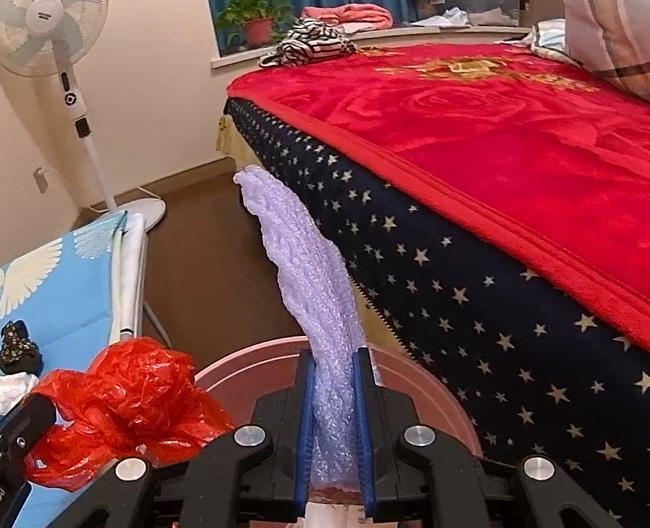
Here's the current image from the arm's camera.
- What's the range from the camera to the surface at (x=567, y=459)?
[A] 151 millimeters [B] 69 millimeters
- A
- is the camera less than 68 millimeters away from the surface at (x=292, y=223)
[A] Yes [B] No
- B
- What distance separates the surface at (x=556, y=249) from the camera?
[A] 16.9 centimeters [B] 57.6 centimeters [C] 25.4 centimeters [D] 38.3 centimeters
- A
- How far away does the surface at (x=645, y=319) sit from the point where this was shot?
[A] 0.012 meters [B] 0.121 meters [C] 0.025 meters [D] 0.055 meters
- B
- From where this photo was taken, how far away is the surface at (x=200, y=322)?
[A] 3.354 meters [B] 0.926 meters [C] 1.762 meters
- B
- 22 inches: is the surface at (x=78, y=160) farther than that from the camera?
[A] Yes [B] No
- A
